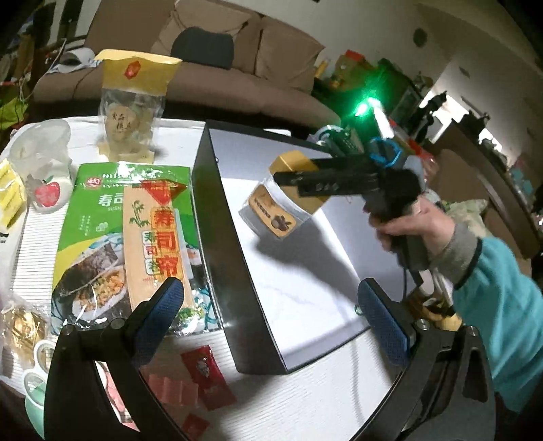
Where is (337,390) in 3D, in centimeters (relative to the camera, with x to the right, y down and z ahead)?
(9.7, 24.2, 21.3)

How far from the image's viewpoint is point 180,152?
379 millimetres

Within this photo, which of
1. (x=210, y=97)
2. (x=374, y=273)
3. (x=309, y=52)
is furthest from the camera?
(x=309, y=52)

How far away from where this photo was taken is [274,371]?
0.129 metres

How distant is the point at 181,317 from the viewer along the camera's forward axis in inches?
8.14

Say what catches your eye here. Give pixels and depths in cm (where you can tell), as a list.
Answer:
- jar (283,204)
- bamboo mat pack (156,237): 24.5 cm
- green sushi seaweed pack (102,217): 22.6 cm

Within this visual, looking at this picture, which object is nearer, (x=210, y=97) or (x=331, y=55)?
(x=210, y=97)

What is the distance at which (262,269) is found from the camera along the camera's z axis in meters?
0.307

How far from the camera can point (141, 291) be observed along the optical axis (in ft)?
0.648

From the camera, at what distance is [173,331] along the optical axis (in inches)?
7.61

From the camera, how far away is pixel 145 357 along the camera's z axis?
6.2 cm

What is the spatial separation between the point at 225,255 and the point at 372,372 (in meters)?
0.306

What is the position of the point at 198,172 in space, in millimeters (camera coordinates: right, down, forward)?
(-105, -71, 298)

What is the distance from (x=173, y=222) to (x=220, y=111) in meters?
0.792

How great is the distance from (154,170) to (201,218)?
129 mm

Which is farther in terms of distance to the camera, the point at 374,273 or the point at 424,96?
the point at 424,96

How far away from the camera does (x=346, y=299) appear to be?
0.335 m

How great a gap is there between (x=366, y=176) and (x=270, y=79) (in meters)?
1.396
